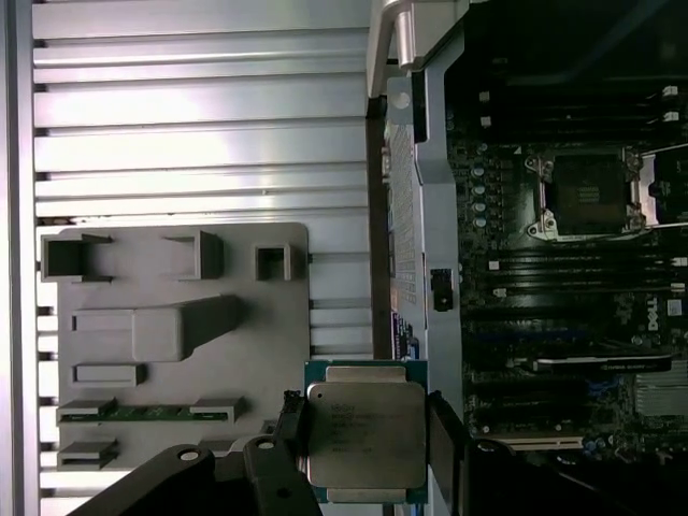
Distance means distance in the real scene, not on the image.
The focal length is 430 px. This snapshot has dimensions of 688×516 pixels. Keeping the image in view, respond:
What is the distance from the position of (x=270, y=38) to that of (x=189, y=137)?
112 millimetres

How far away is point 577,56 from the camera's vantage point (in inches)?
12.00

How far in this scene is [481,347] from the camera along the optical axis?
344mm

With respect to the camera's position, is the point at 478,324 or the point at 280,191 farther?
the point at 280,191

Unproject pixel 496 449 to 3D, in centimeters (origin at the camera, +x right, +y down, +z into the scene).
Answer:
(4.0, 4.8, 10.9)

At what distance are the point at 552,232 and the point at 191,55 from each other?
0.344 metres

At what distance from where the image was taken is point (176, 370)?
1.190 feet

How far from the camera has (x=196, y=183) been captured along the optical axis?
372mm

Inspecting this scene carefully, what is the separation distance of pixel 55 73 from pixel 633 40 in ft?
1.512

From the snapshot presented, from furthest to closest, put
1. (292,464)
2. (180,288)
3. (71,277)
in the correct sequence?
(180,288) → (71,277) → (292,464)

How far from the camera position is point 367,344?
366 mm

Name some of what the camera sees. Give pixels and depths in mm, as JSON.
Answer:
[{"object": "cpu", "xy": [363, 434], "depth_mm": 151}, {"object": "grey plastic block", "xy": [177, 344], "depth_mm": 224}]

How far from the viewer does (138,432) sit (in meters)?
0.362

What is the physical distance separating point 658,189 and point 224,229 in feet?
1.191

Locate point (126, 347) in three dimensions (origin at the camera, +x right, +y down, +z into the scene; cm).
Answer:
(-18.4, 7.0, 36.2)

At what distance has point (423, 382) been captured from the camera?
0.158 metres

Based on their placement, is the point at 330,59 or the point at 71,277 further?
the point at 330,59

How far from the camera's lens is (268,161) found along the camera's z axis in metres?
0.370
